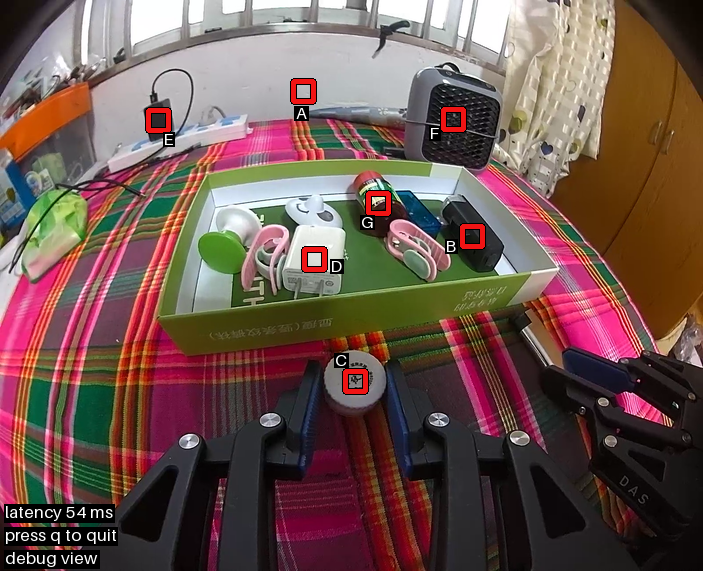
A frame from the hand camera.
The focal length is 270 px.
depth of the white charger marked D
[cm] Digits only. 15
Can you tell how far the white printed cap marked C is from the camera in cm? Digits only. 11
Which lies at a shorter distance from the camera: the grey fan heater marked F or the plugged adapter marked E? grey fan heater
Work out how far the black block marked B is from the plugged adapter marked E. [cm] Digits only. 46
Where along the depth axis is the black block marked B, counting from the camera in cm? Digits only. 17
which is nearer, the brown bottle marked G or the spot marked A brown bottle marked G
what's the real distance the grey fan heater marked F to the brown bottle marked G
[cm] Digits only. 17
